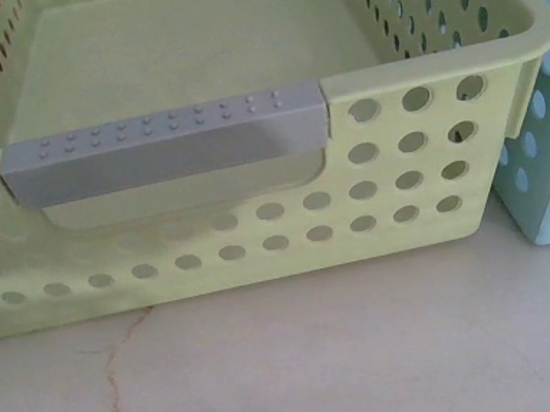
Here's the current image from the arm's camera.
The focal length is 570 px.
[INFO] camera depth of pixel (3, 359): 19.1cm
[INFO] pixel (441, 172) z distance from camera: 17.5cm
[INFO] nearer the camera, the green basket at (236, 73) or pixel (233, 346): pixel (233, 346)
